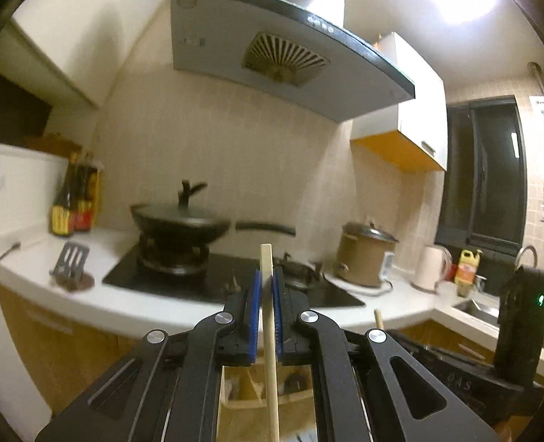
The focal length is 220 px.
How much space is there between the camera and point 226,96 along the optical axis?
85.1 centimetres

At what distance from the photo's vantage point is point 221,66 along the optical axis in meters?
0.75

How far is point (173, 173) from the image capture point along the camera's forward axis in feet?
2.72

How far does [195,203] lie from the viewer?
34.60 inches

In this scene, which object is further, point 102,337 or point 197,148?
point 197,148

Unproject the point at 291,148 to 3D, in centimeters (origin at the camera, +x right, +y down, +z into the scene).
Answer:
(9.1, -34.0, 99.2)

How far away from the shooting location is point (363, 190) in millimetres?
1174

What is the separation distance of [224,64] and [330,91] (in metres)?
0.47

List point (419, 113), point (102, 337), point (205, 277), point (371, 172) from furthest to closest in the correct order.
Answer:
point (371, 172) > point (419, 113) > point (205, 277) > point (102, 337)

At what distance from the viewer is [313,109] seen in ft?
3.24

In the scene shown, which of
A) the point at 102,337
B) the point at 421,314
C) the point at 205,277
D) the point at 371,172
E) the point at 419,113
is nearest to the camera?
the point at 102,337

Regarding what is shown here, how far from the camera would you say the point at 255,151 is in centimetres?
93.6

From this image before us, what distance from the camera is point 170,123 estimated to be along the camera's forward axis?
78.8 centimetres

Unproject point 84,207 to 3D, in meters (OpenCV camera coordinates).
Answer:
(-0.651, -0.047, 0.554)

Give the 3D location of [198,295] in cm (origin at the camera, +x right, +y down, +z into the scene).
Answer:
(-16.6, 16.8, 45.5)

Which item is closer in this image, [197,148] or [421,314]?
[421,314]

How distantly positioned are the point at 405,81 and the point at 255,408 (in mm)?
969

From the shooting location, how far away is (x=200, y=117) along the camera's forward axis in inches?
32.65

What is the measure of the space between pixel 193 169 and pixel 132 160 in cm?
27.6

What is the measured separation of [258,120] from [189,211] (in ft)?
1.90

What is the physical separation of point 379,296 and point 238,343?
815 mm

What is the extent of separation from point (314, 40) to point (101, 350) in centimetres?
99.6

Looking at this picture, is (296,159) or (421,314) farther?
(296,159)
